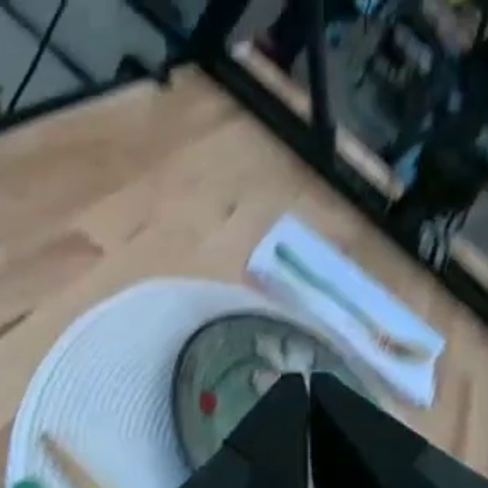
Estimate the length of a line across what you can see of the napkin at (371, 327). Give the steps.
Physical span ≈ 24.5 cm
Opposite edges: (262, 239), (434, 377)
Span in pixels = √((434 − 262)² + (377 − 239)²) = 221 px
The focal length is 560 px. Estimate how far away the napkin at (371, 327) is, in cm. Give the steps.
Depth = focal length × physical span ÷ span in pixels = 560 × 24.5 ÷ 221 = 62.1 cm
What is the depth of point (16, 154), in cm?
46.5
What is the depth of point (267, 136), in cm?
73.6
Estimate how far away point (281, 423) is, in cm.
8.0
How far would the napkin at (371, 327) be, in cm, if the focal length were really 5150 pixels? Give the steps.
Depth = focal length × physical span ÷ span in pixels = 5150 × 24.5 ÷ 221 = 570.9 cm
